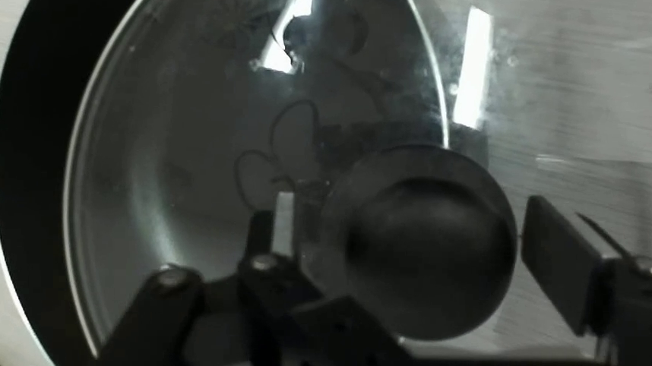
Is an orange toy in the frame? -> nope
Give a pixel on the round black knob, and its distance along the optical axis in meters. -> column 430, row 260, 0.151 meters
